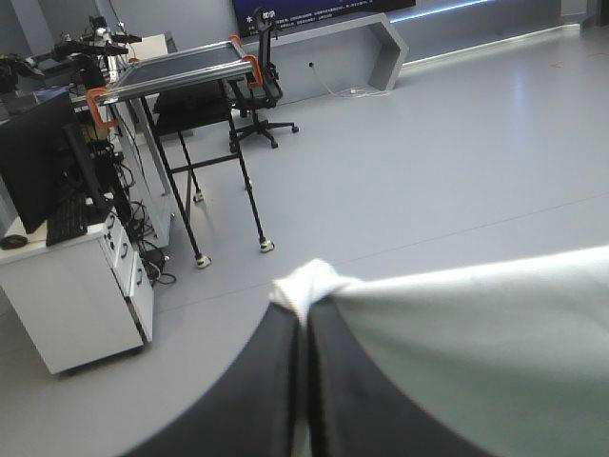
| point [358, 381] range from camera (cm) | 8 |
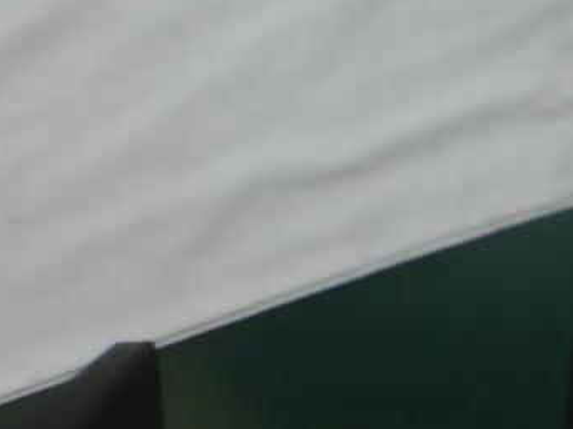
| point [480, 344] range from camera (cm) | 26 |
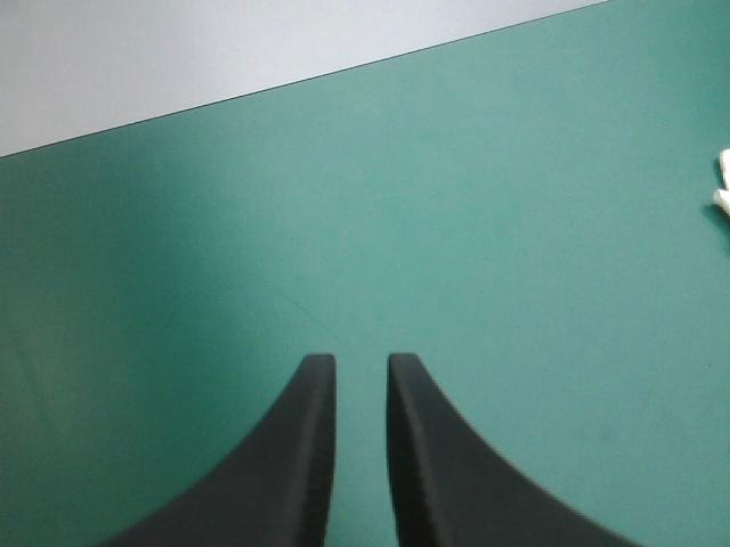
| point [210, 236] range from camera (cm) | 54 |
